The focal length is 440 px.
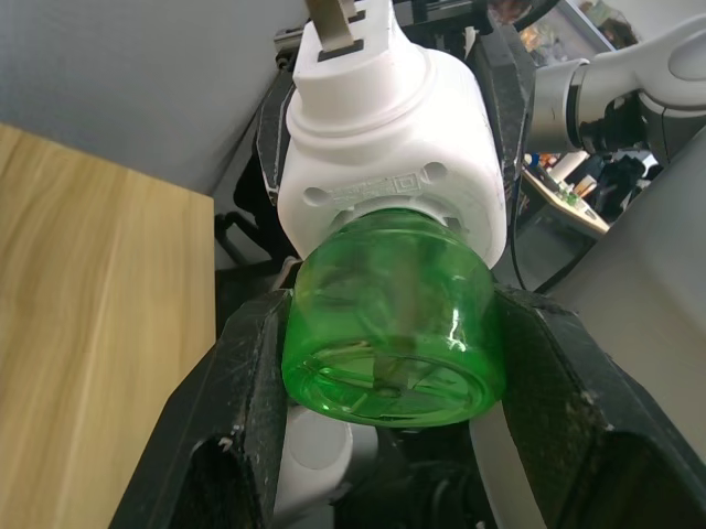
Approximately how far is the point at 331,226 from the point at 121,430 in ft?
0.946

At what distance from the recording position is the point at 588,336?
0.070 m

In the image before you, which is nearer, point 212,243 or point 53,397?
point 53,397

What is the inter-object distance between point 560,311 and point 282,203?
0.062 meters

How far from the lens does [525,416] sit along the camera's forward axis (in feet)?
0.247

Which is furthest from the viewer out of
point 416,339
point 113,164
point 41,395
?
point 113,164

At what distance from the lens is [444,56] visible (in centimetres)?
9.7

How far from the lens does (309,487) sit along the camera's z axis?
37.9 cm

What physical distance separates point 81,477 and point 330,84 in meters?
0.310

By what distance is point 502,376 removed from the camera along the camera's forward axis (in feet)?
0.258

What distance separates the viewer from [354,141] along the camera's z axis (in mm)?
85

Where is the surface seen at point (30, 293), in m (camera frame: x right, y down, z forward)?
(-0.250, 0.023, 0.333)

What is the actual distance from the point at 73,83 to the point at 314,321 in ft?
2.342

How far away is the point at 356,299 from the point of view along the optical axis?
0.273 ft

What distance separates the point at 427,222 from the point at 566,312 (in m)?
0.030

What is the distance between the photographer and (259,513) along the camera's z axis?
0.065m

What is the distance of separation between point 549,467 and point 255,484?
0.152ft

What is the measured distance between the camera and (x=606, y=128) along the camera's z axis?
0.299m

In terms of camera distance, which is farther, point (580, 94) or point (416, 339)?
point (580, 94)

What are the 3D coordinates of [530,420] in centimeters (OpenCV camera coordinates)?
(3.0, 2.7, 7.4)

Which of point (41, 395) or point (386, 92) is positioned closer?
point (386, 92)

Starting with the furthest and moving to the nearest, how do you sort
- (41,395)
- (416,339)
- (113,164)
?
(113,164) > (41,395) > (416,339)

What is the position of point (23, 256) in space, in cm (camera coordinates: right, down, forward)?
(-26.8, -0.6, 35.0)
